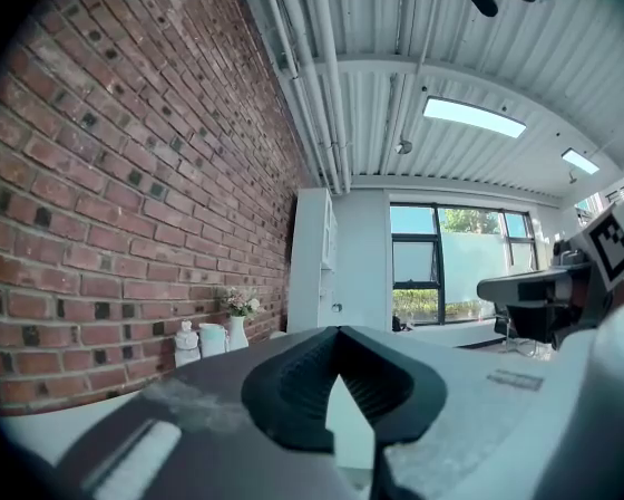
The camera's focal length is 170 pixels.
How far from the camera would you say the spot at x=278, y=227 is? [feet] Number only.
4.1
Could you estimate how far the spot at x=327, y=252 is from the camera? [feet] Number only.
4.8
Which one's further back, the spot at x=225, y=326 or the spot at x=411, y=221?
spot at x=411, y=221
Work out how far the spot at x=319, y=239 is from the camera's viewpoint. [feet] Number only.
4.3
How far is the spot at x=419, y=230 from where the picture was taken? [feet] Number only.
8.2
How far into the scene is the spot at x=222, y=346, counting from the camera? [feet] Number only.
1.7
